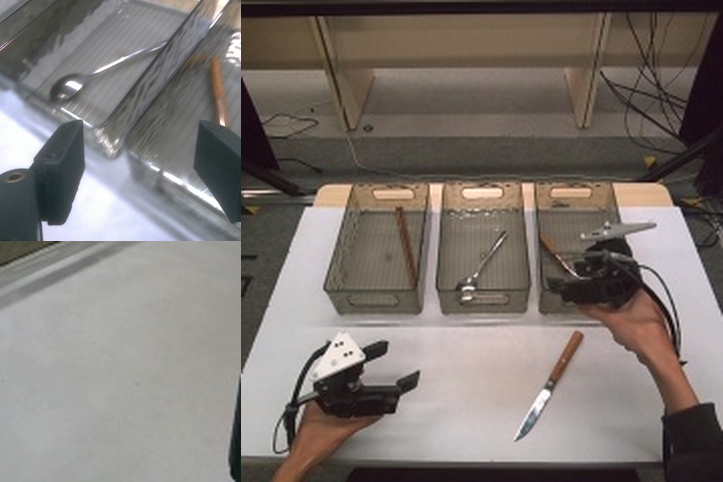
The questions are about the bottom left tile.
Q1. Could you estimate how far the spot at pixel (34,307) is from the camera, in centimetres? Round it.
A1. 22

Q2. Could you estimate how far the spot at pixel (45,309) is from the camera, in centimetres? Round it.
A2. 22

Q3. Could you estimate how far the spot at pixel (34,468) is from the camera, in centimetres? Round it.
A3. 16

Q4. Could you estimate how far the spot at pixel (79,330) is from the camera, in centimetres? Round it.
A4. 22

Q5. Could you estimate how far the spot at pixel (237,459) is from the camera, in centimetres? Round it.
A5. 11

